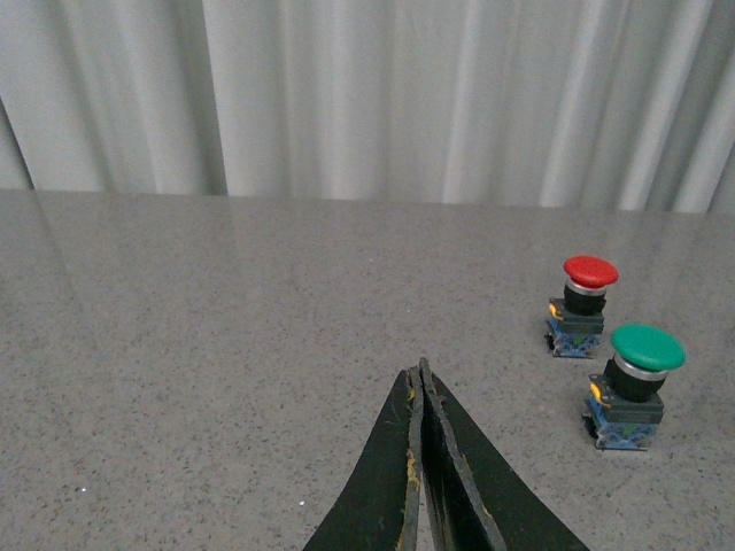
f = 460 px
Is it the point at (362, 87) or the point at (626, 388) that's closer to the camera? The point at (626, 388)
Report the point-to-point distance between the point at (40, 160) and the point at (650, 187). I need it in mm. 890 mm
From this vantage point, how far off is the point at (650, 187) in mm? 649 mm
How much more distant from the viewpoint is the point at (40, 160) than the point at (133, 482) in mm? 408 mm
